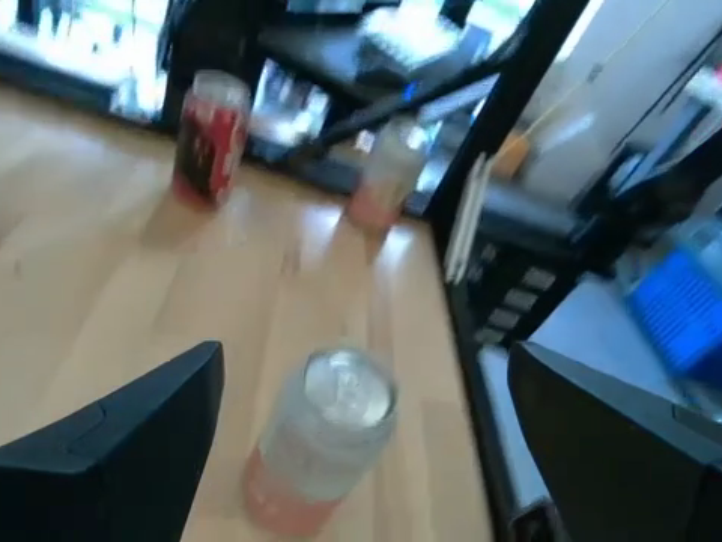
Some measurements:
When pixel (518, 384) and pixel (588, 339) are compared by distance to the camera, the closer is pixel (518, 384).
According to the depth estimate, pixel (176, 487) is 3.1 inches from the camera.
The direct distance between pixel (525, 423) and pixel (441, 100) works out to 21.1 inches.
